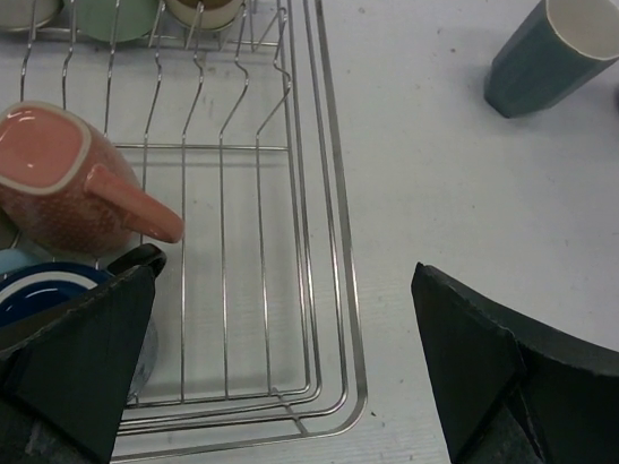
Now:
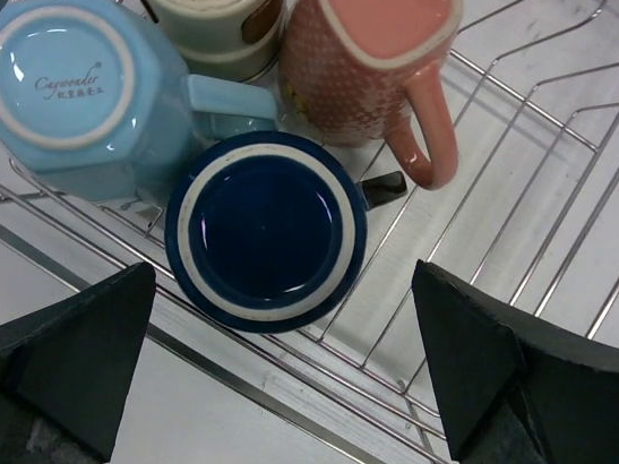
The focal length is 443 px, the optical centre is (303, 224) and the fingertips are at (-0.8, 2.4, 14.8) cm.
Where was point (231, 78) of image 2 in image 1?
out of view
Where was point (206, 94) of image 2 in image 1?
out of view
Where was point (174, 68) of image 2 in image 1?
out of view
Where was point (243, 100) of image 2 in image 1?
out of view
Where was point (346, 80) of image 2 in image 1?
[52, 210]
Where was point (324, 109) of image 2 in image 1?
[67, 238]
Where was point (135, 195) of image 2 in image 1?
out of view
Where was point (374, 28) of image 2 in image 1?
[38, 171]
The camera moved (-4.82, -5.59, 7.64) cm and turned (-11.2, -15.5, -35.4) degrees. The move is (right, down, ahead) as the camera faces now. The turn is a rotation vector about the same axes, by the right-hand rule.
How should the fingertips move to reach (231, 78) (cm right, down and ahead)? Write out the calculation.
In image 1: out of view, so can't triangulate
Depth by eye ≈ 23.7 cm
Right of the camera = (x - centre x) * depth / focal length = (231 - 303) * 23.7 / 443 = -3.9 cm
Down from the camera = (y - centre y) * depth / focal length = (78 - 224) * 23.7 / 443 = -7.8 cm
From the fingertips = (right, down, depth) - fingertips = (-3.9, -7.8, 23.7) - (-0.8, 2.4, 14.8) = (-3.1, -10.2, 8.9) cm
Between the fingers? no
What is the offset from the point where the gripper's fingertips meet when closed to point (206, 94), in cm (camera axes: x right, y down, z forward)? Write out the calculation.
In image 1: out of view, so can't triangulate
Depth by eye ≈ 17.5 cm
Right of the camera = (x - centre x) * depth / focal length = (206 - 303) * 17.5 / 443 = -3.8 cm
Down from the camera = (y - centre y) * depth / focal length = (94 - 224) * 17.5 / 443 = -5.1 cm
From the fingertips = (right, down, depth) - fingertips = (-3.8, -5.1, 17.5) - (-0.8, 2.4, 14.8) = (-3.0, -7.5, 2.7) cm
Between the fingers? no
